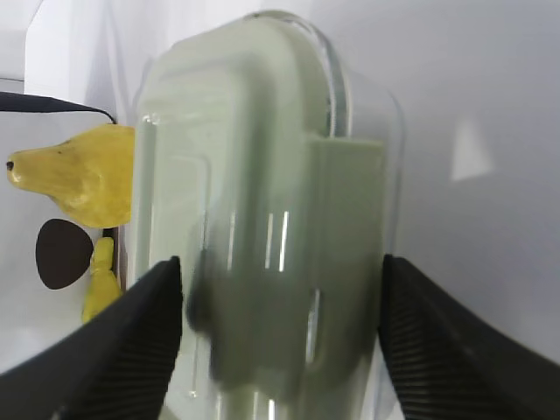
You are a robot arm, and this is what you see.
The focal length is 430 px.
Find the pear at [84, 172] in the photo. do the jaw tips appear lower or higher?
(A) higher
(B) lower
(B) lower
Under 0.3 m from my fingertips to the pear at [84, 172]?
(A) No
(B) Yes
(B) Yes
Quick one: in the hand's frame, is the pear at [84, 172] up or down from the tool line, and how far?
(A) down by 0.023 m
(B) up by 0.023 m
(A) down by 0.023 m
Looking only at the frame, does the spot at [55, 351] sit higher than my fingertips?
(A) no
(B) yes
(A) no
